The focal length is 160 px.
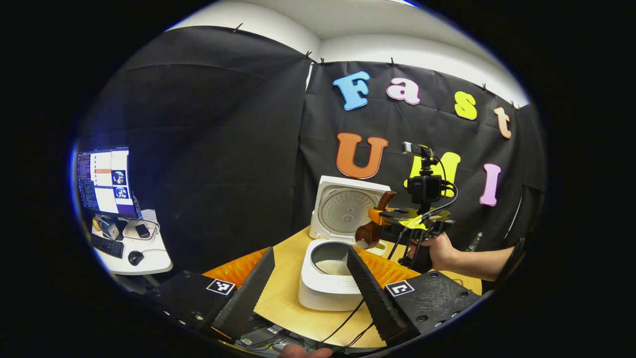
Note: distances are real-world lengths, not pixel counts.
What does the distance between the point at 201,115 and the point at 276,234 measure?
0.915 metres

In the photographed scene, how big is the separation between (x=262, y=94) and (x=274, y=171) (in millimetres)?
512

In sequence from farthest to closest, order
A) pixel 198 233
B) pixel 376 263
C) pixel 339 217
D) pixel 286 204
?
pixel 286 204 → pixel 198 233 → pixel 339 217 → pixel 376 263

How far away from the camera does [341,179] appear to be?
43.5 cm

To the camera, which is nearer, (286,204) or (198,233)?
(198,233)

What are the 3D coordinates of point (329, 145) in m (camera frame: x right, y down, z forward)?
(0.076, -0.253, 0.953)

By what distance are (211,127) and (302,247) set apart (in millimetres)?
715

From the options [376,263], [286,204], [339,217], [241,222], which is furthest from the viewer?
[286,204]

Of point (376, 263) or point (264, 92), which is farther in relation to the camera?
point (264, 92)

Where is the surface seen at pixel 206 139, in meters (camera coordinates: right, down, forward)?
(-0.489, -0.208, 0.553)

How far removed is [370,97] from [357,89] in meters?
0.109

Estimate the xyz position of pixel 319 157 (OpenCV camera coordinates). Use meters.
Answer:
(0.015, -0.171, 0.977)

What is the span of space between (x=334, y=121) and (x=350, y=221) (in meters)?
0.725

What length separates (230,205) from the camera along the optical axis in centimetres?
71.6

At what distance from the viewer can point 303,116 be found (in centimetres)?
97.5

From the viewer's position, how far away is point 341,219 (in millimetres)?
486

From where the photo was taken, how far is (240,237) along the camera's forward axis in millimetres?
785

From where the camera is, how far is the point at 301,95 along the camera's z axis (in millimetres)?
909

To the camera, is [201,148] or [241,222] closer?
[201,148]

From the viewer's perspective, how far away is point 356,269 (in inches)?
4.51

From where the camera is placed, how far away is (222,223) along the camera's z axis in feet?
2.265

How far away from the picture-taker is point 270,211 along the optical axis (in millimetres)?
923

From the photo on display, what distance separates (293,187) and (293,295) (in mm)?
784
